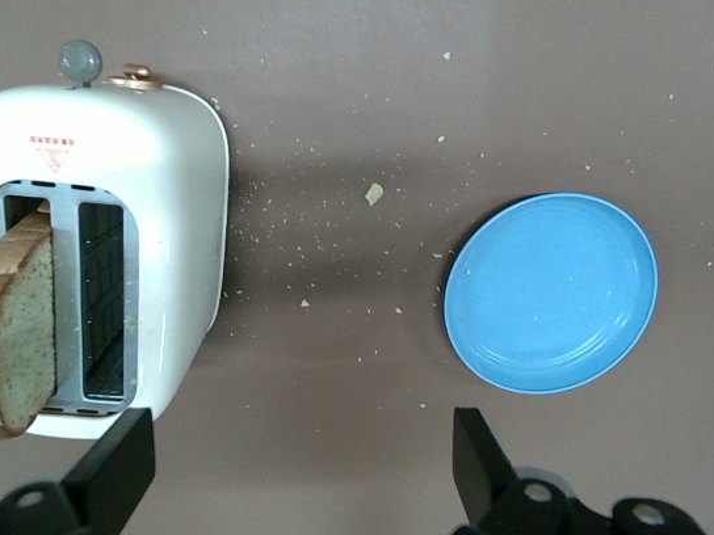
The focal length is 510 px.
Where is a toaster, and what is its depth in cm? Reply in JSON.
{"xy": [125, 154], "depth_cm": 27.8}
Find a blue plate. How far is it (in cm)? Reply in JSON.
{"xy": [550, 298], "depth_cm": 48.3}
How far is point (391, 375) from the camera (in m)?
0.504
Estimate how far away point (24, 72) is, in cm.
41.5
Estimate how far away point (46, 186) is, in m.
0.283
